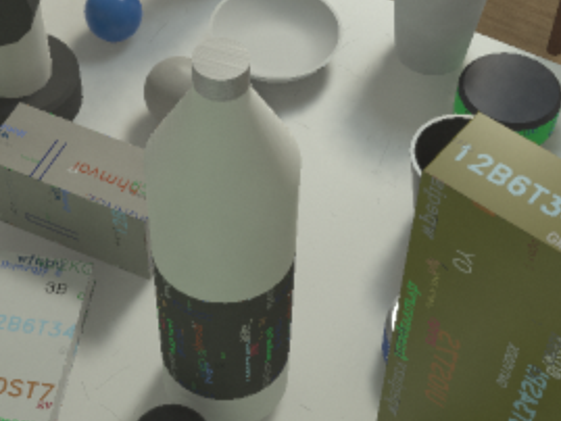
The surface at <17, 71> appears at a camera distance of 99.9 cm.
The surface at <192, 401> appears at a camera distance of 86.2 cm.
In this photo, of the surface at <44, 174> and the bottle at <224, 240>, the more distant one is the surface at <44, 174>.
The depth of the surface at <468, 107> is 103.1 cm.
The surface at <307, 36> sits 111.2 cm from the camera.
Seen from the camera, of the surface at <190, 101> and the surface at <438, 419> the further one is the surface at <438, 419>.
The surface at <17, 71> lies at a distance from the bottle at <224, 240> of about 35.3 cm.
